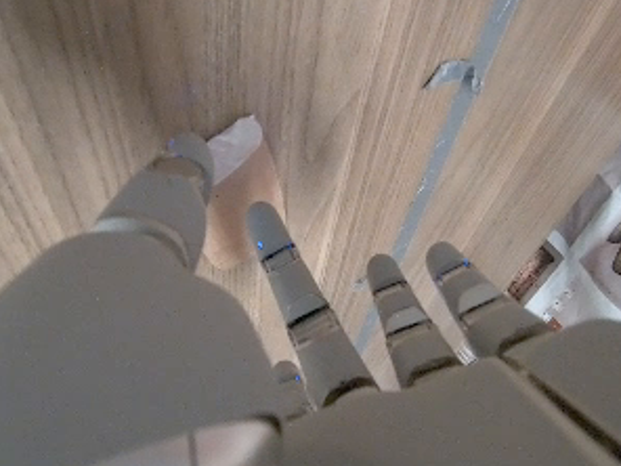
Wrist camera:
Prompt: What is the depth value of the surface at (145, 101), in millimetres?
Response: 168 millimetres, roughly.

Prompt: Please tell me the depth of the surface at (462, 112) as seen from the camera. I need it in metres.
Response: 0.289 metres from the camera.

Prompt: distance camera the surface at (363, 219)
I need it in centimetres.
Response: Around 30.9 centimetres.

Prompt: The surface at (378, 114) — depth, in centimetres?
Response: 24.7 centimetres from the camera.

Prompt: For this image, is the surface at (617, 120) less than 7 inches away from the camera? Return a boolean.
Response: False

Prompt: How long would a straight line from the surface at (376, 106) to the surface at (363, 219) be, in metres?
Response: ~0.083 metres

